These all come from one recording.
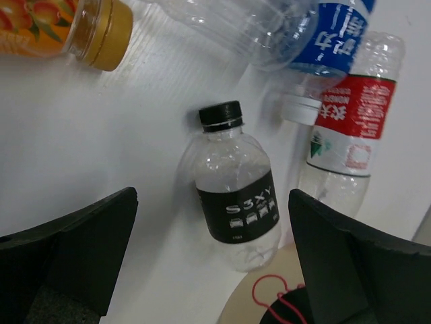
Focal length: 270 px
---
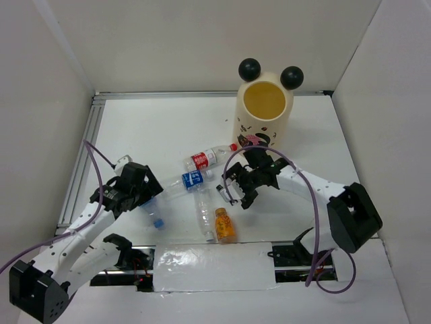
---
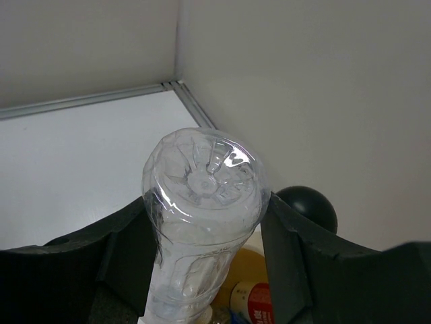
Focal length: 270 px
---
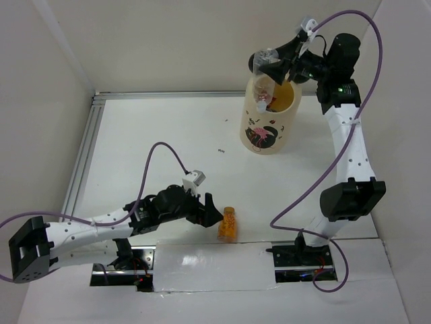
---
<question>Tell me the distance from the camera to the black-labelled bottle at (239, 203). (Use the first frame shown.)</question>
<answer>19.0 centimetres</answer>
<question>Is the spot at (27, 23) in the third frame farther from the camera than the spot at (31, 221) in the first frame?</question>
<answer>yes</answer>
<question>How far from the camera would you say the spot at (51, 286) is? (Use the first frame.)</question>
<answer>7.7 centimetres</answer>
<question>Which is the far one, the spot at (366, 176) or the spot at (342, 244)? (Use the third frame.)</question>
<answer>the spot at (366, 176)</answer>
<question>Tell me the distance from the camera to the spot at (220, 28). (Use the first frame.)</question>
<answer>20.5 centimetres</answer>
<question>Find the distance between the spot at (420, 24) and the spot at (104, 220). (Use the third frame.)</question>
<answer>42.8 centimetres</answer>
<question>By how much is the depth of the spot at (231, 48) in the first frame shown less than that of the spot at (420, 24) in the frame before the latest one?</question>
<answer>11.9 centimetres</answer>
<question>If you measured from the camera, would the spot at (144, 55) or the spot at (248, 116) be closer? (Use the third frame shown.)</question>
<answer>the spot at (248, 116)</answer>
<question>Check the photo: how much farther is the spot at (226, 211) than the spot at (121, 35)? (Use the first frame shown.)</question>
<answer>4.8 centimetres</answer>
